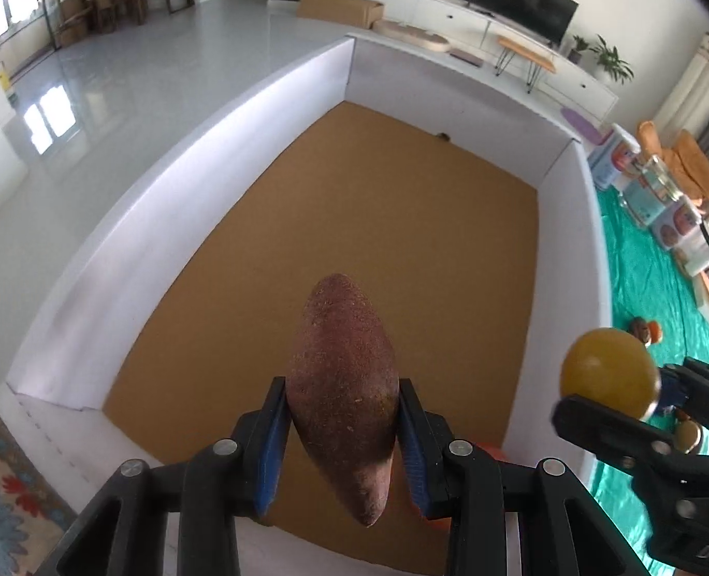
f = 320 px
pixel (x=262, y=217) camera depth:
10.3 in
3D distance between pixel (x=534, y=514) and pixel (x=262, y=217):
10.5 in
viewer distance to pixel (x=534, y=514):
2.1 in
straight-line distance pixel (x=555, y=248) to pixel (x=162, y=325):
13.7 in
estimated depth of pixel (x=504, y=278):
11.0 in
